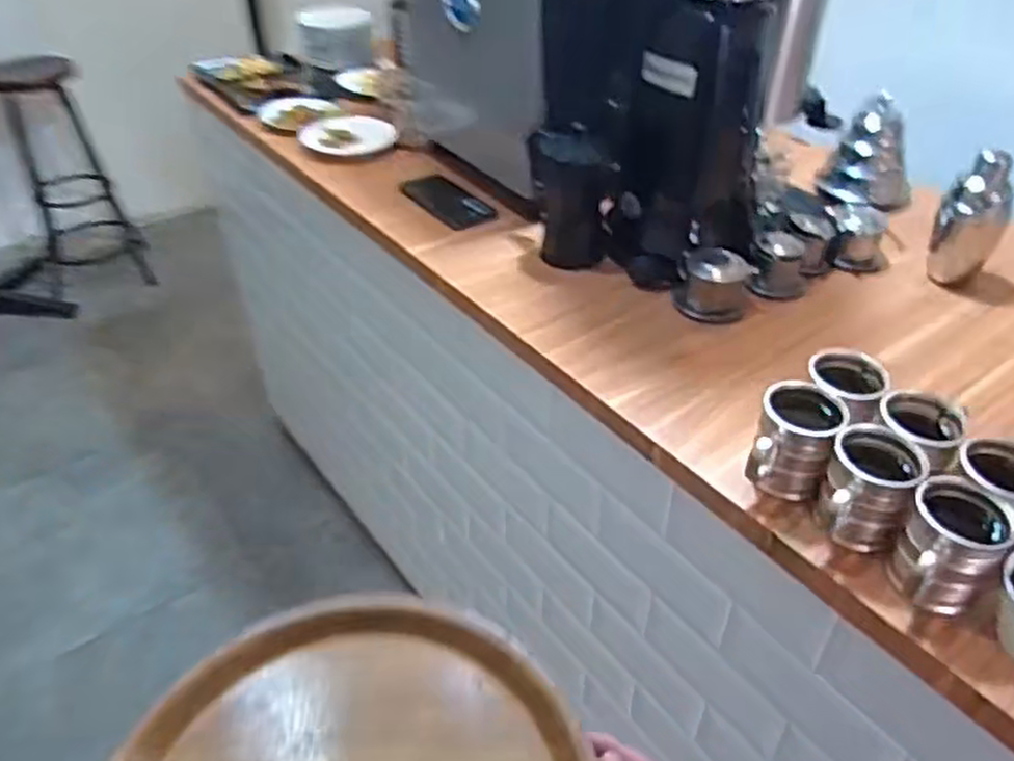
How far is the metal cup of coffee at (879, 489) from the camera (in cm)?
66.8
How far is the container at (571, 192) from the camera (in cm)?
102.7
